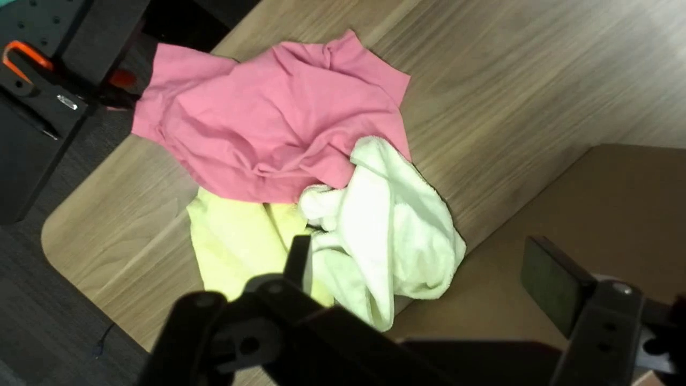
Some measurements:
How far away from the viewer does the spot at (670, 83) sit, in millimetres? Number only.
455
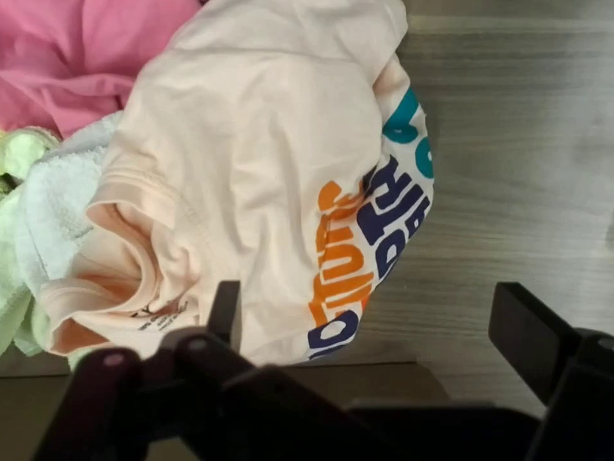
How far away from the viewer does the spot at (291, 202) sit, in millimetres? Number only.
264
